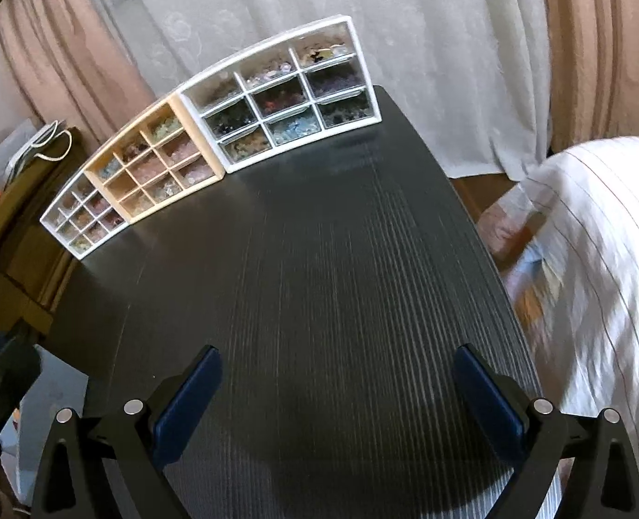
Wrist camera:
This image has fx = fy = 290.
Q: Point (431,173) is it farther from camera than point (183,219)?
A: Nope.
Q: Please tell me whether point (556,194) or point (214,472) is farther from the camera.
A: point (556,194)
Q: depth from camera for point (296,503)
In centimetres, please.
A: 9.4
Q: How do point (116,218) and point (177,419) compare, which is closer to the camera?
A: point (177,419)
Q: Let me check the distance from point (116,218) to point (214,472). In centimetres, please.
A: 38.4
